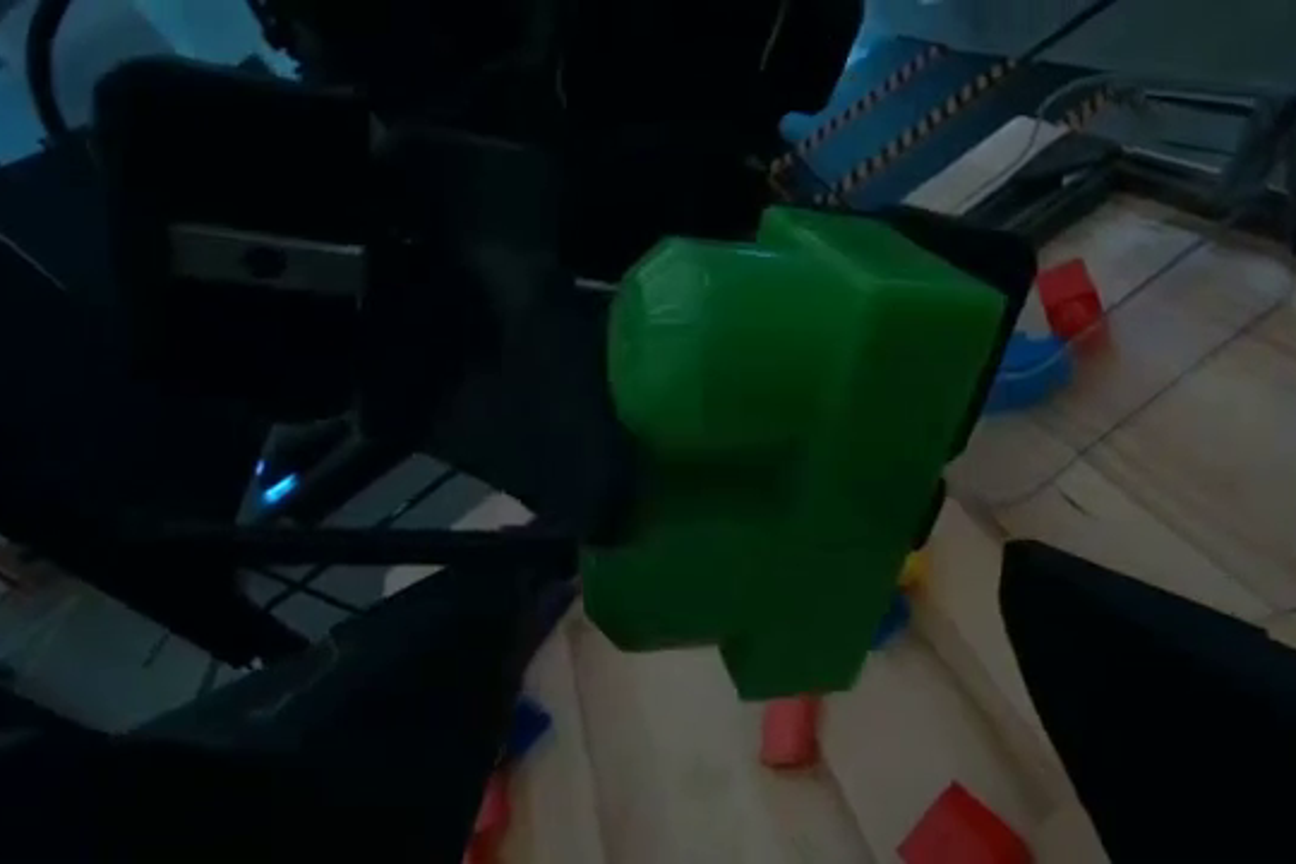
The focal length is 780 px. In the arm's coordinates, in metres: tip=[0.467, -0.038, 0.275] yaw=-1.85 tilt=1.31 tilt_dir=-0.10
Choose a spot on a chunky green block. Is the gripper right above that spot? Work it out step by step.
Chunky green block: pixel (802, 339)
Spot straight below the gripper: (774, 567)
Offset right in the image ≈ 0.020 m
Offset up in the image ≈ 0.002 m
Image right, in the arm's axes = (cos(yaw), sin(yaw)) = (cos(-1.85), sin(-1.85)) = (-0.276, -0.961)
Image up, in the arm's axes = (-sin(yaw), cos(yaw)) = (0.961, -0.276)
Move = offset right · image right + offset up · image up = 0.020 · (-0.276, -0.961) + 0.002 · (0.961, -0.276) = (-0.004, -0.020) m
Goal = tip + move = (0.467, -0.038) + (-0.004, -0.020) = (0.463, -0.058) m
Length of the move = √((-0.004)² + (-0.020)²) = 0.02040 m
Lined up (within 0.02 m)? 0.02040 ≥ 0.02, so no
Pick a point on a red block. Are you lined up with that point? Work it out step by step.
Red block: pixel (786, 728)
Spot straight below the gripper: (774, 567)
Offset right in the image ≈ -0.130 m
Offset up in the image ≈ 0.148 m, ignoring height (the point only appears below the landing spot because of the viewpoint)
Image right, in the arm's axes = (cos(yaw), sin(yaw)) = (cos(-1.85), sin(-1.85)) = (-0.276, -0.961)
Image up, in the arm's axes = (-sin(yaw), cos(yaw)) = (0.961, -0.276)
Move = offset right · image right + offset up · image up = -0.130 · (-0.276, -0.961) + 0.148 · (0.961, -0.276) = (0.178, 0.084) m
Goal = tip + move = (0.467, -0.038) + (0.178, 0.084) = (0.645, 0.046) m
Length of the move = √(0.178² + 0.084²) = 0.197 m
Lined up (within 0.02 m)? 0.197 ≥ 0.02, so no
